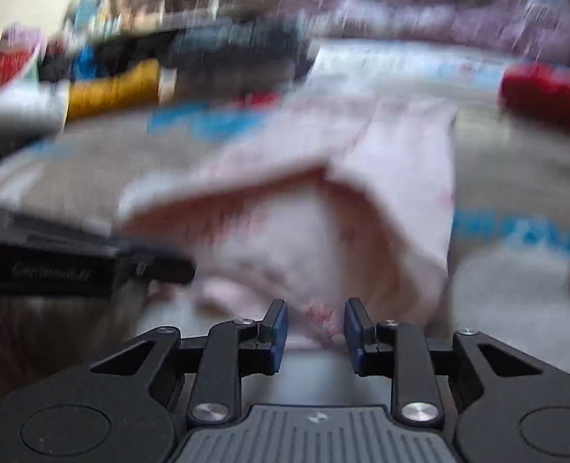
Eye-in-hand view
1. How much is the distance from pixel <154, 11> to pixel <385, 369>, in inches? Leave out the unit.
97.4
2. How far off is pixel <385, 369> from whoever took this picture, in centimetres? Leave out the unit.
8.8
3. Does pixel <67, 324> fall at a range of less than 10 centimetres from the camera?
no
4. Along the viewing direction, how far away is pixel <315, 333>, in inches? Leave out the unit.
6.1
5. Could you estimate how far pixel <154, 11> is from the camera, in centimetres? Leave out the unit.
188.6
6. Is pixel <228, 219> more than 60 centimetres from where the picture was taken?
no
